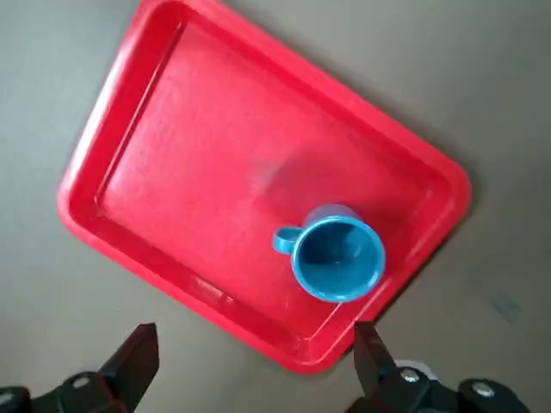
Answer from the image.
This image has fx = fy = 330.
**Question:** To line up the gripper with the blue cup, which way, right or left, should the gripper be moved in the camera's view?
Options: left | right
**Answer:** right

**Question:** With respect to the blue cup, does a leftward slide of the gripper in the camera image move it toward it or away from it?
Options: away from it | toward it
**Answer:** away from it

